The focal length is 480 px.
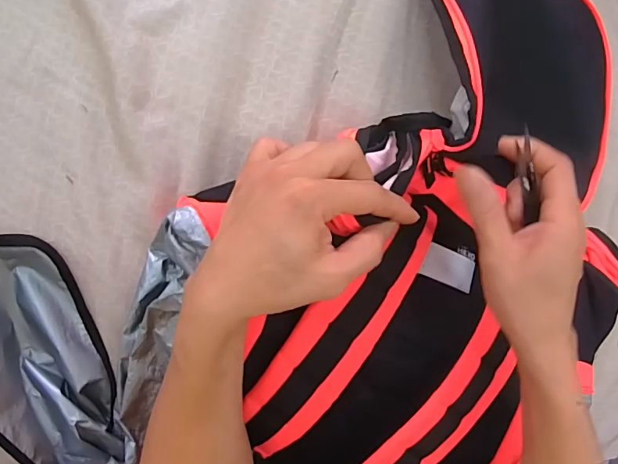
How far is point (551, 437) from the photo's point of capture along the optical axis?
0.293 m

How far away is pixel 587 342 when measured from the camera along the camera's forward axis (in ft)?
1.535

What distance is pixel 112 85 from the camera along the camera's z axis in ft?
1.164

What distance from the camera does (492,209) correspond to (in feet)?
0.942

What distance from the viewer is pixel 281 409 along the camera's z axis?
1.278ft

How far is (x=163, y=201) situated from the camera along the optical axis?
1.272 feet

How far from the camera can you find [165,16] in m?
0.361

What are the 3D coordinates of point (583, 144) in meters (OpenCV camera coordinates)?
(0.291, -0.088, 0.442)

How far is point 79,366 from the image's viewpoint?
1.225ft

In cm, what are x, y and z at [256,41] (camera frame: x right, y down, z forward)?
(-4.8, -16.0, 38.3)

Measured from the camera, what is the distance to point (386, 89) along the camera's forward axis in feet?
1.364

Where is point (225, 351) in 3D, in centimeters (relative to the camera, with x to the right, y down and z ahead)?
(-5.7, 8.0, 31.4)
